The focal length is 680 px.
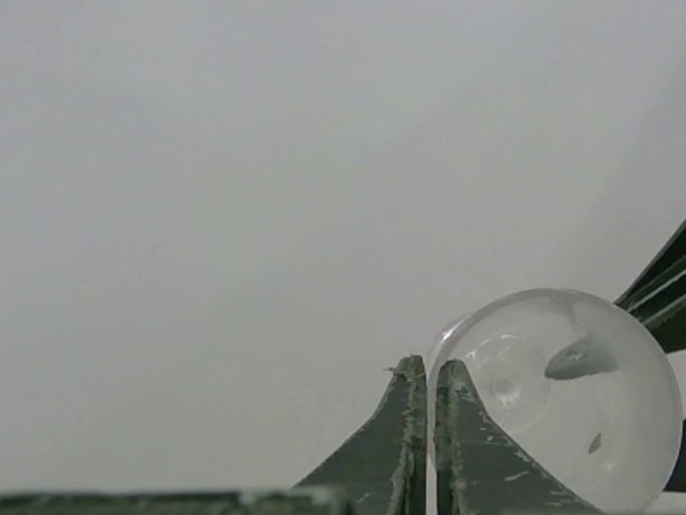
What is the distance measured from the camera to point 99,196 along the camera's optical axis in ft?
1.837

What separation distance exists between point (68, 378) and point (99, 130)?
19.5 cm

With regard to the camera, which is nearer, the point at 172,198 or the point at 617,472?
the point at 617,472

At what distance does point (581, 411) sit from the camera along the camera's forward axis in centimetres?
14.7

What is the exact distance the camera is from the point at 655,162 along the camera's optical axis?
593mm

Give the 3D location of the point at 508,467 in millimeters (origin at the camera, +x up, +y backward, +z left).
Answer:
(-27, -85, -21)

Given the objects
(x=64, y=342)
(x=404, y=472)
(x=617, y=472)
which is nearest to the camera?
(x=404, y=472)

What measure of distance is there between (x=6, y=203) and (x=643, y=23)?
0.563 meters

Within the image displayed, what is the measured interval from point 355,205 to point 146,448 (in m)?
0.255

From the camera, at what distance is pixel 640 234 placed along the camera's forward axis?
58.6cm

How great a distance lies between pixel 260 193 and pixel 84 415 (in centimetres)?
22.1

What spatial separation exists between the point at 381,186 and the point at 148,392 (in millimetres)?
250

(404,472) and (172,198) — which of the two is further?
(172,198)

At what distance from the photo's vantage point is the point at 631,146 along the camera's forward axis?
1.945ft

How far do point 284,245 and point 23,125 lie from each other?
218mm

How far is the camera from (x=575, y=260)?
1.905 ft

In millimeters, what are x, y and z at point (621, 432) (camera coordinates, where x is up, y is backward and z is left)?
(-39, -144, -62)

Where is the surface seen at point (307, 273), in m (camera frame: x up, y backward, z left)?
(-0.013, -0.566, 0.028)

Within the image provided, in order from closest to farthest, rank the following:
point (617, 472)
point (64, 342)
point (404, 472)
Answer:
1. point (404, 472)
2. point (617, 472)
3. point (64, 342)

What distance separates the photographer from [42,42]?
0.565 m

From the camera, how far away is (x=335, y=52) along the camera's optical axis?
0.582 m

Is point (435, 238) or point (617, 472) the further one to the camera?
point (435, 238)

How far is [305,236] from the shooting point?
0.569 m
